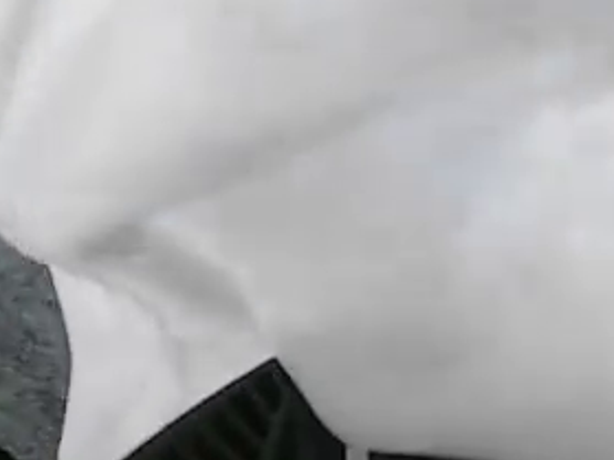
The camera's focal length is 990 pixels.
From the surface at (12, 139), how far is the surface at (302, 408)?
1.7 inches
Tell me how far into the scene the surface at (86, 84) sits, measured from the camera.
4.1 inches
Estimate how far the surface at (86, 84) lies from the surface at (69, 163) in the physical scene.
0.4 inches
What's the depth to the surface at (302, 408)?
4.6 inches
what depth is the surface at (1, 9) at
4.1 inches
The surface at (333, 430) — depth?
4.7 inches
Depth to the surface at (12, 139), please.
4.4 inches
